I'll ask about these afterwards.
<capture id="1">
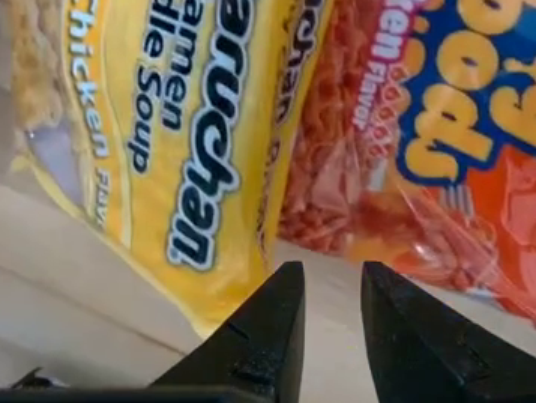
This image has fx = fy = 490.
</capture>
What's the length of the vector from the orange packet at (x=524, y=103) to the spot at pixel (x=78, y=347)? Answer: 21.9 centimetres
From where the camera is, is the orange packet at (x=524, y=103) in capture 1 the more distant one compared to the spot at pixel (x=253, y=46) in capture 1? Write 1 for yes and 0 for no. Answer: 1
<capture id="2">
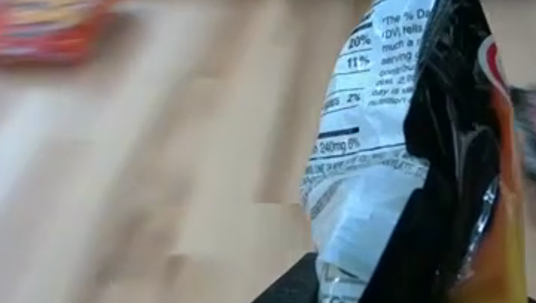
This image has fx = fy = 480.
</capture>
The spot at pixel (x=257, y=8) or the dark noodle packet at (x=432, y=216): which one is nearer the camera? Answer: The dark noodle packet at (x=432, y=216)
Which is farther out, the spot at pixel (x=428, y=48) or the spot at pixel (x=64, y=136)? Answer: The spot at pixel (x=64, y=136)
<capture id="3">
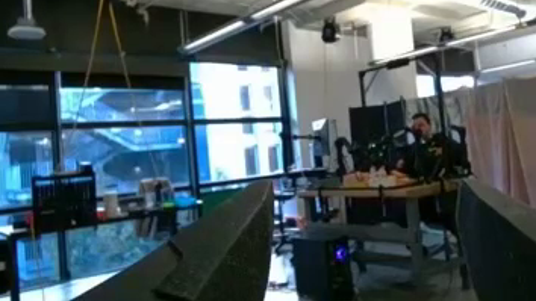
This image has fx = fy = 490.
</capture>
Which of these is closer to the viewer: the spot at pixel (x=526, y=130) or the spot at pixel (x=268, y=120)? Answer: The spot at pixel (x=526, y=130)
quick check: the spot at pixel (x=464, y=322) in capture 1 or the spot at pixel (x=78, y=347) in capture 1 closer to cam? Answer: The spot at pixel (x=464, y=322) in capture 1
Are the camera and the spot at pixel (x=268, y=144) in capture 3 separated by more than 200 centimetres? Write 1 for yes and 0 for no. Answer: 1
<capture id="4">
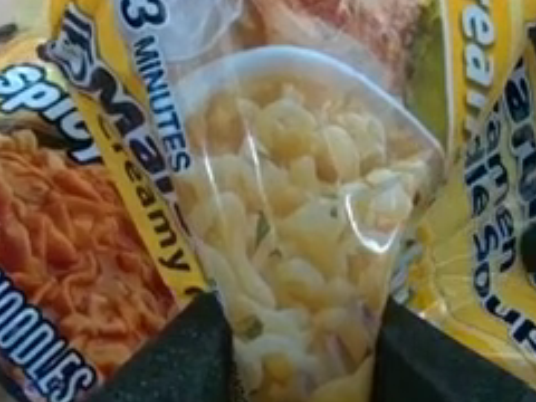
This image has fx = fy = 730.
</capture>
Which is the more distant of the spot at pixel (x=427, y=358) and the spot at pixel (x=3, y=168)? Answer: The spot at pixel (x=3, y=168)
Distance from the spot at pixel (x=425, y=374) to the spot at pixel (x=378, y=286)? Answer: 1.6 centimetres
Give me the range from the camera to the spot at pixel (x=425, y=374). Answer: 7.8 centimetres
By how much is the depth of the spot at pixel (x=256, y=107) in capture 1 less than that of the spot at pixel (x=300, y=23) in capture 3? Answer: 480.2 centimetres
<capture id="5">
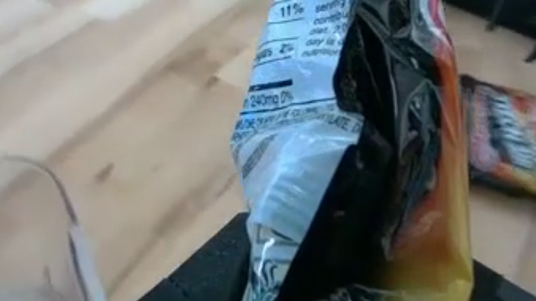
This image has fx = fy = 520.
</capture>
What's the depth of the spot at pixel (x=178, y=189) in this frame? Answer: 40.1 centimetres
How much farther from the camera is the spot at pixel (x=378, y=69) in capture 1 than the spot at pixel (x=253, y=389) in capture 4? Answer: 4.7 centimetres
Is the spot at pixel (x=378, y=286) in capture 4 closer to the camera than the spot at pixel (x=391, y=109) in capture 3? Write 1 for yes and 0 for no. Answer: 1
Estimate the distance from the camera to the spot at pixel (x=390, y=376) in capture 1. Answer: 8.6 centimetres
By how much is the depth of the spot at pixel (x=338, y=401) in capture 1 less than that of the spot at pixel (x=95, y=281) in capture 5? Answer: 13.1 centimetres
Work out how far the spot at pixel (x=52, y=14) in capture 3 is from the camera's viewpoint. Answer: 413.3 centimetres
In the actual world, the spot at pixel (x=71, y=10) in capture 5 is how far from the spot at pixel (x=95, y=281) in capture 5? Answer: 32.2 centimetres
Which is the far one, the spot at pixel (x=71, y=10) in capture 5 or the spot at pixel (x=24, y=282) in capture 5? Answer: The spot at pixel (x=71, y=10) in capture 5
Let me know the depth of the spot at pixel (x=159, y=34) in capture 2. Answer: 48.0 centimetres
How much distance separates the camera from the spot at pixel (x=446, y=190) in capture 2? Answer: 7.3 centimetres
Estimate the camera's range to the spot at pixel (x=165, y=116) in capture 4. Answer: 9.3 centimetres
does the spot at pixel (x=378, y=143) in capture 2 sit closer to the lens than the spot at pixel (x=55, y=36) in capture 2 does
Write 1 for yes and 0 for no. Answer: 1
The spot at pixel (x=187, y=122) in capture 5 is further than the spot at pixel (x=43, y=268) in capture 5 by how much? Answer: 11.2 centimetres
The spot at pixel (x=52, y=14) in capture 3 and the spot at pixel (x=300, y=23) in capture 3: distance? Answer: 218.9 centimetres
